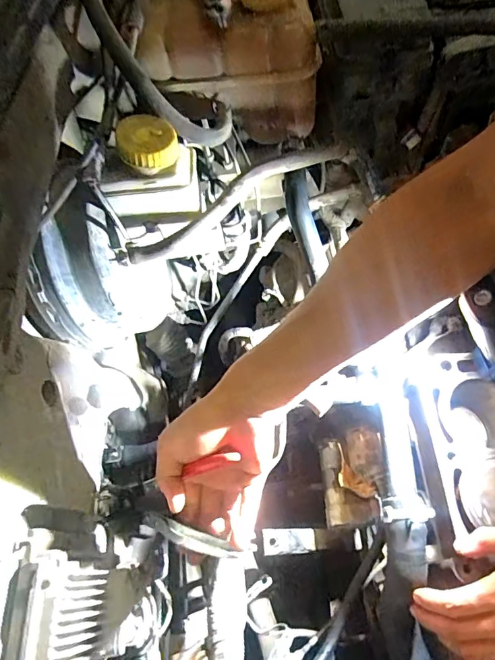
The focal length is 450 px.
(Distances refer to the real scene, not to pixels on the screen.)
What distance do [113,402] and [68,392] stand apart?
0.11m

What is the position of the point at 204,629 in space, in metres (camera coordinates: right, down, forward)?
(-0.043, 0.320, 0.477)

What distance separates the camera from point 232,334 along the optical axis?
2.117 feet

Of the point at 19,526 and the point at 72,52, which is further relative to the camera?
the point at 72,52

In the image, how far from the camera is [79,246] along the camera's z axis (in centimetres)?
46.5

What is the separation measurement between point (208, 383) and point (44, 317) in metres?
0.37

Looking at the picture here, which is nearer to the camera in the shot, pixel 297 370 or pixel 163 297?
pixel 297 370

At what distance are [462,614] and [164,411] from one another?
47.9cm

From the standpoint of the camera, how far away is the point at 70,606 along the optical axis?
0.38 m

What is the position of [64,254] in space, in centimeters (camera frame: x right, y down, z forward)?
(-17.3, -7.2, 45.7)

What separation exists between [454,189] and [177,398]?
56.0cm

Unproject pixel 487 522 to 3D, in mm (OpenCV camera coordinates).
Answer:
(243, 194, 420)

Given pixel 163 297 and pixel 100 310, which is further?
pixel 163 297

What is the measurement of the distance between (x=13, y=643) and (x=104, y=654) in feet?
0.29

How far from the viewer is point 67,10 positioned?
0.40m

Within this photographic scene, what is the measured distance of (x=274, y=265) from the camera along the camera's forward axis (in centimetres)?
72.9

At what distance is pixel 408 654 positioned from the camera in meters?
0.45

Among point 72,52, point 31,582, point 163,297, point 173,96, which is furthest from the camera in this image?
point 163,297

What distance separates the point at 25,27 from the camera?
0.34m

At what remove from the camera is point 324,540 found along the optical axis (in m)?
0.59

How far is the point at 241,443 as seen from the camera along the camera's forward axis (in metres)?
0.40

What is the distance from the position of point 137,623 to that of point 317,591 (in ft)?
1.34

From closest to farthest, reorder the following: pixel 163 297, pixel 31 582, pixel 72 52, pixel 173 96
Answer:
1. pixel 31 582
2. pixel 72 52
3. pixel 173 96
4. pixel 163 297
